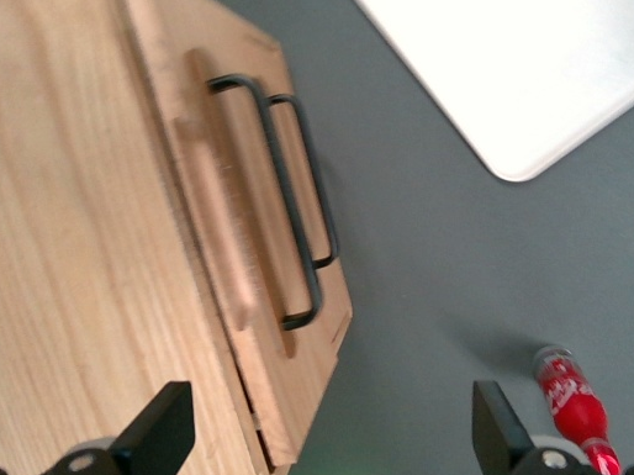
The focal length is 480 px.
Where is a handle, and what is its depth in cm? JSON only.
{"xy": [230, 82], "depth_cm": 31.3}
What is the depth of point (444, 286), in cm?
58.7
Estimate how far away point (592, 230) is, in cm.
54.5
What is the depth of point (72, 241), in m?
0.28
